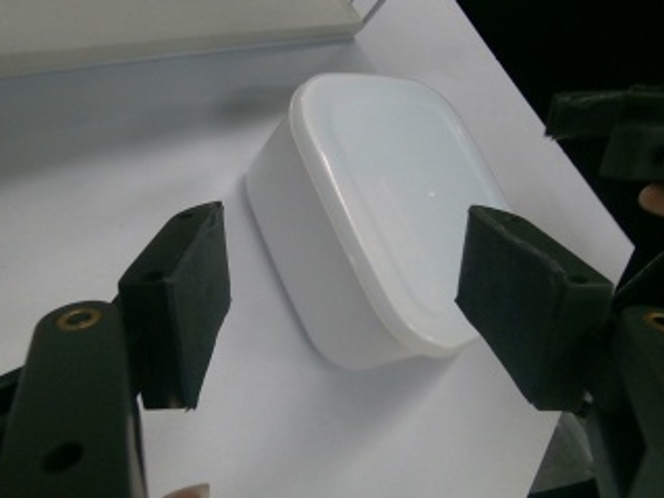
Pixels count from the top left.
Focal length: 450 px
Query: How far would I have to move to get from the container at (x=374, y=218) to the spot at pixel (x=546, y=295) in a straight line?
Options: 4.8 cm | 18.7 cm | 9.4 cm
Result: 9.4 cm
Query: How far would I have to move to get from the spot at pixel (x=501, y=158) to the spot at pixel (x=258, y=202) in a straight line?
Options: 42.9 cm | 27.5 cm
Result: 27.5 cm
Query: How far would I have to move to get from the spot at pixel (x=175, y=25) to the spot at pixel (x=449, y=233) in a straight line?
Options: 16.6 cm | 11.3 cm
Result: 16.6 cm
